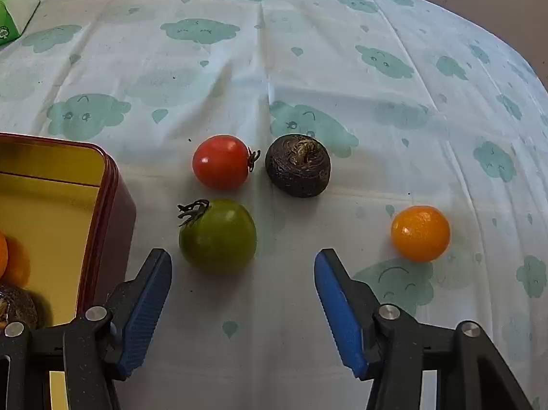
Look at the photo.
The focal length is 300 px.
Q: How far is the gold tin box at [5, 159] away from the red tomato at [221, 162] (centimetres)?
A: 13.3
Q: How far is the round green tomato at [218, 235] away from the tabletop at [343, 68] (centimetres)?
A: 19.8
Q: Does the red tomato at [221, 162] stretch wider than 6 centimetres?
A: No.
